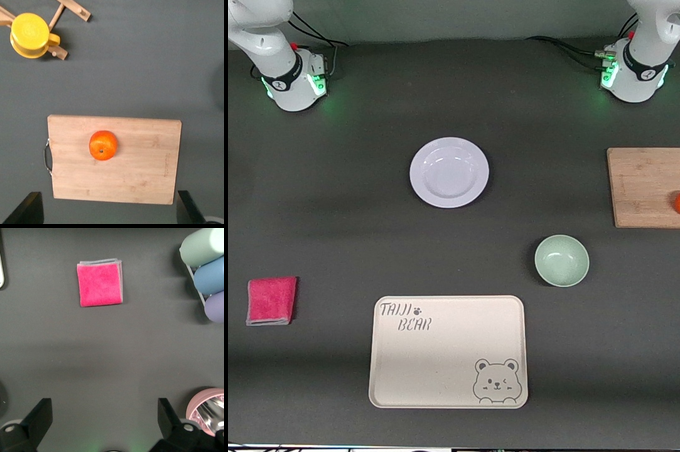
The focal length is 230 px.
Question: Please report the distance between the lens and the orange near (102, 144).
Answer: Around 52.6 centimetres.

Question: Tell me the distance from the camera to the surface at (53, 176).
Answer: It's about 62.5 centimetres away.

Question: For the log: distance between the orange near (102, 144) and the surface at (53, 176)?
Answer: Approximately 19.8 centimetres.

